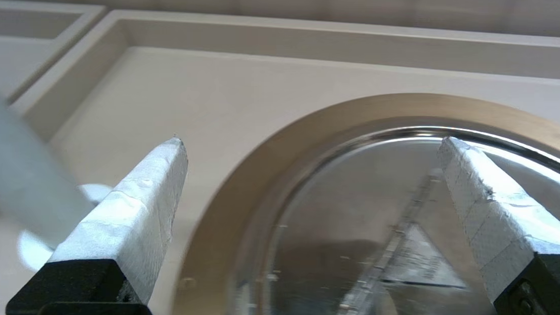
Along the camera's viewing axis, the lid @ 344,219 is 19.3 centimeters out.
Along the camera's viewing axis, pixel 309,67 is 29.6 centimeters out.
Along the camera's viewing axis, pixel 281,192 is 20.3 centimeters out.
Along the camera's viewing axis, pixel 269,257 is 17.7 centimeters out.
Along the camera's viewing axis, pixel 472,303 is 15.8 centimeters out.
